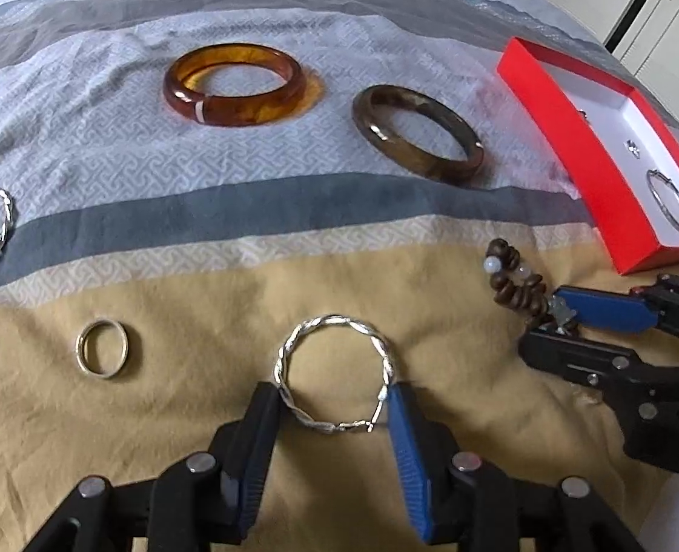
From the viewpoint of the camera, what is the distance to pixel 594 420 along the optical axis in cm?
12.9

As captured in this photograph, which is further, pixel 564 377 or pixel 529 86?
pixel 529 86

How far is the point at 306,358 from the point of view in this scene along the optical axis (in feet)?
0.38

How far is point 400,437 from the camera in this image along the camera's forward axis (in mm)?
92

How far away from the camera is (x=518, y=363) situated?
131 mm

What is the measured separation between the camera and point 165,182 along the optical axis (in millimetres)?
136

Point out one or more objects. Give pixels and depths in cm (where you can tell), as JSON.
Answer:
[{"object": "dark brown bangle", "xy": [419, 133]}, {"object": "gold ring", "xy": [102, 348]}, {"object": "twisted silver bangle", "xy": [334, 372]}, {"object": "striped bedspread", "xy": [280, 203], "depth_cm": 14.2}, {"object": "amber bangle", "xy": [234, 85]}]

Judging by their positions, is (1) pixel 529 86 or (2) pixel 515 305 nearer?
(2) pixel 515 305

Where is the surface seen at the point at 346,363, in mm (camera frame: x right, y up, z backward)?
(2, -28, -117)

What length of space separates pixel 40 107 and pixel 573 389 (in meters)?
0.31

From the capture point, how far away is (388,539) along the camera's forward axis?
0.09 m

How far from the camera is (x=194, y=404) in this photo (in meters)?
0.10

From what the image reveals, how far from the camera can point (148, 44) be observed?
7.04 inches

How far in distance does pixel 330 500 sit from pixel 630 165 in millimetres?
360

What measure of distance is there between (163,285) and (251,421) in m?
0.06

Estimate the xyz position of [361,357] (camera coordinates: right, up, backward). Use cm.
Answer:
(0.7, -2.6, -11.9)

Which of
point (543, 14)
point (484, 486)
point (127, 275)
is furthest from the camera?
point (543, 14)

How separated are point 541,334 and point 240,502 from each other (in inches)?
4.85
